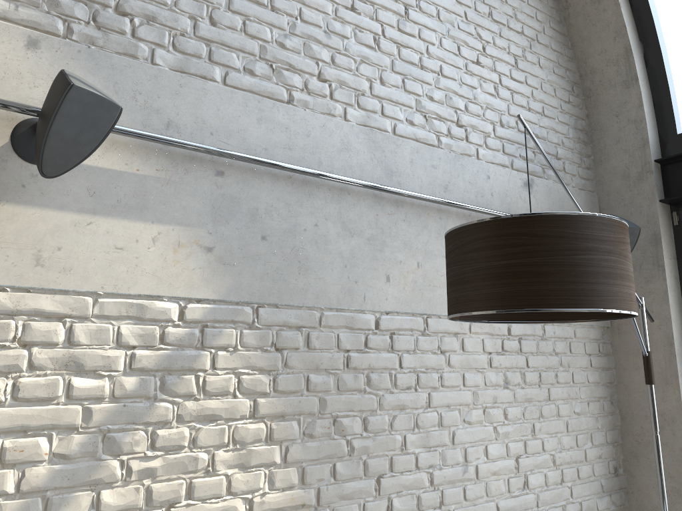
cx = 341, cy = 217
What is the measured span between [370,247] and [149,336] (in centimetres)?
96

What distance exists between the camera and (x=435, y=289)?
259cm

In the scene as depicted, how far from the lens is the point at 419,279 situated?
2549 mm

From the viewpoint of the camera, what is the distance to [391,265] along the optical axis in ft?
8.10

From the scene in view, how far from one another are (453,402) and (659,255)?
60.3 inches

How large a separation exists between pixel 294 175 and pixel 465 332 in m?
1.08

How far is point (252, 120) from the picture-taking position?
7.20 ft

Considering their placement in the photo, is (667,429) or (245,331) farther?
(667,429)

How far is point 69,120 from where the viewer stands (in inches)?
60.3

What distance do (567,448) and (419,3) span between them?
2.32m

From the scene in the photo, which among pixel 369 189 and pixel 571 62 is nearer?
pixel 369 189

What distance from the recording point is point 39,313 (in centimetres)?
166

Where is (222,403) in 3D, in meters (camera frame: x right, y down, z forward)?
(-0.39, 0.61, 1.93)

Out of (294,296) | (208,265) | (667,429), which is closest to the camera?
(208,265)

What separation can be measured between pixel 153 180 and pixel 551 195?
7.25ft

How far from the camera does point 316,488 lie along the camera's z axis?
2074mm

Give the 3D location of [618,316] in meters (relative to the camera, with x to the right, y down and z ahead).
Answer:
(0.88, 0.32, 1.88)

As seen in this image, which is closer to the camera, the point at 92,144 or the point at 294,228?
the point at 92,144

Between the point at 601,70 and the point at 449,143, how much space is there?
55.2 inches

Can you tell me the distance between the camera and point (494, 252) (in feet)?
5.46

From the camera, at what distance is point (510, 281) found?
1.62 meters

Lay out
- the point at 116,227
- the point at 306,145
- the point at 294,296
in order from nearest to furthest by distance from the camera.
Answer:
the point at 116,227 < the point at 294,296 < the point at 306,145

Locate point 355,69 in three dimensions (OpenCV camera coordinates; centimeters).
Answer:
(6, -64, 257)
